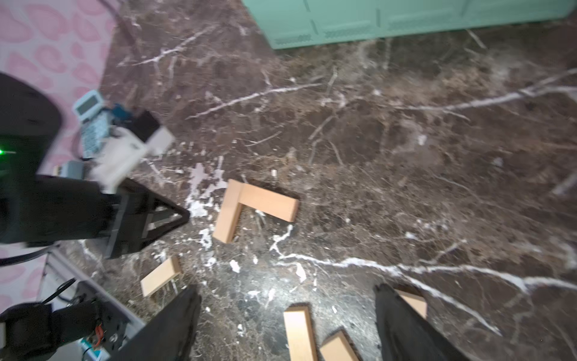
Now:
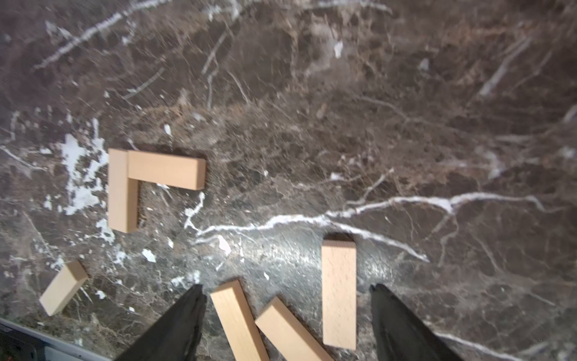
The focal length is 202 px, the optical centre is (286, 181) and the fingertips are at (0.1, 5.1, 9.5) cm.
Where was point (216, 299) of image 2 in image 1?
[287, 319]
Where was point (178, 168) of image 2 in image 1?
[278, 203]
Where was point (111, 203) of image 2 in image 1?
[219, 218]
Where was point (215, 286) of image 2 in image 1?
[285, 307]
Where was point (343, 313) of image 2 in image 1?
out of view
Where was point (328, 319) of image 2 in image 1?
out of view
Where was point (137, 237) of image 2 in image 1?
[229, 249]
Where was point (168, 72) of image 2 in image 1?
[283, 134]
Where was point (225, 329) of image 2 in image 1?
[291, 350]
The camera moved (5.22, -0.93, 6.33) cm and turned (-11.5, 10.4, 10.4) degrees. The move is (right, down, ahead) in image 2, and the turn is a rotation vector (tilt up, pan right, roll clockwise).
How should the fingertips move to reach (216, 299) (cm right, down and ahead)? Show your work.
In image 1: (287, 319)
Lens distortion: small
With the camera's turn undone = (287, 319) rotated by (11.5, -10.4, -10.4) degrees = (271, 268)
Shift in x = 271 - 216 = 55 px
Pixels from centre = 271 - 286 = -15 px
Depth = (focal length * move right - pixels from centre * move ahead) / shift = (202 * 5.22 - (-15) * 6.33) / 55 = (1054.44 - (-94.95)) / 55 = 1149.39 / 55 = 20.9 cm
Right of the camera: about -7.3 cm
Down from the camera: about 11.4 cm
From the fingertips = (right, down, depth) - fingertips = (-7.3, 11.4, 20.9) - (0.1, 5.1, 9.5) = (-7.4, 6.3, 11.4) cm
Between the fingers? no
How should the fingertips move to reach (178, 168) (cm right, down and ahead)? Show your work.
In image 1: (278, 203)
Lens distortion: small
With the camera's turn undone = (278, 203) rotated by (11.5, -10.4, -10.4) degrees = (241, 167)
Shift in x = 241 - 178 = 63 px
Pixels from centre = 241 - 286 = -45 px
Depth = (focal length * move right - pixels from centre * move ahead) / shift = (202 * 5.22 - (-45) * 6.33) / 63 = (1054.44 - (-284.85)) / 63 = 1339.29 / 63 = 21.3 cm
Right of the camera: about -11.3 cm
Down from the camera: about -1.2 cm
From the fingertips = (right, down, depth) - fingertips = (-11.3, -1.2, 21.3) - (0.1, 5.1, 9.5) = (-11.4, -6.3, 11.8) cm
Between the fingers? no
